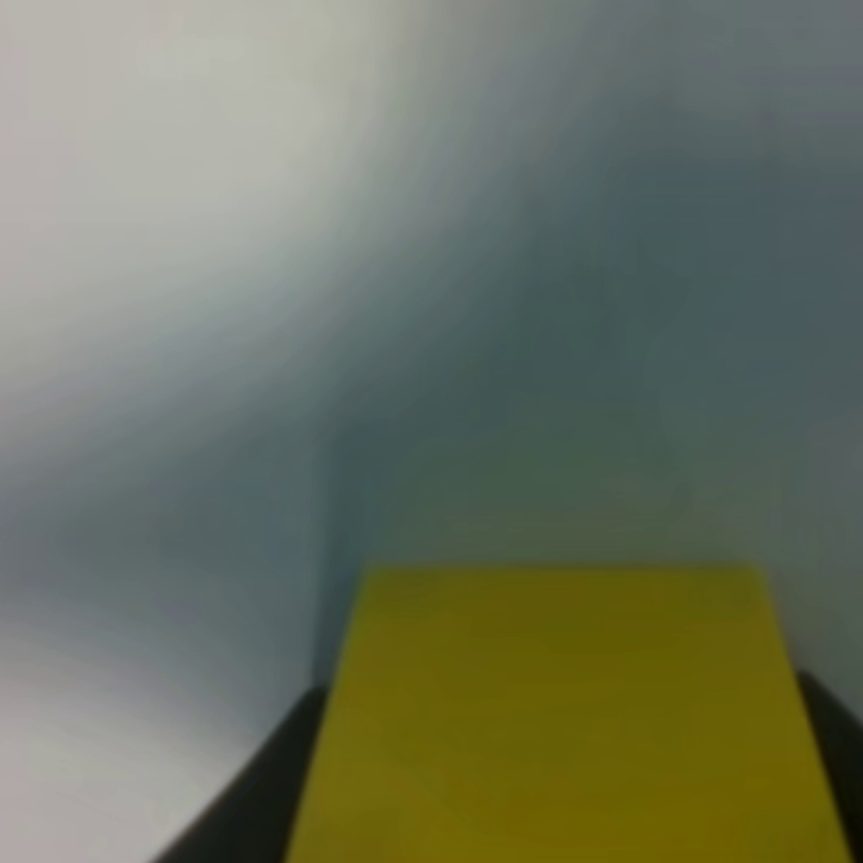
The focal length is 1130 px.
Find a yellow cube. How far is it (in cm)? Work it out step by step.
Pixel: (563, 731)
Edges: (320, 731), (811, 731)
Size in the image = 811 - 320 = 491 px
Actual size ≈ 4.0 cm
Distance = focal length × actual size / size in the image = 1130 × 4.0 / 491 = 9.2 cm
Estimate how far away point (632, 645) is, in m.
0.101
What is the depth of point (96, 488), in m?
0.113
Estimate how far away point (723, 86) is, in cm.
9.6
